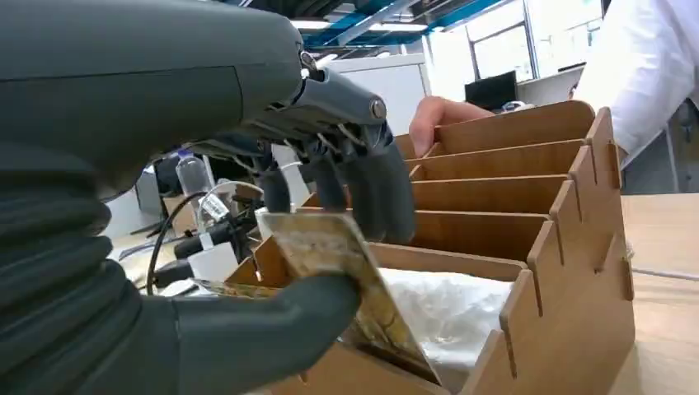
[request] Depth reading at point (185, 174) (centimeters)? Digits only.
[reply] 78.2
[request] dist point (185, 174) to point (397, 102) (centimeters)? Digits only.
[reply] 51.9
[request] If I'm looking through this camera, how far away is point (397, 102) (centimeters)? Digits only.
[reply] 51.9
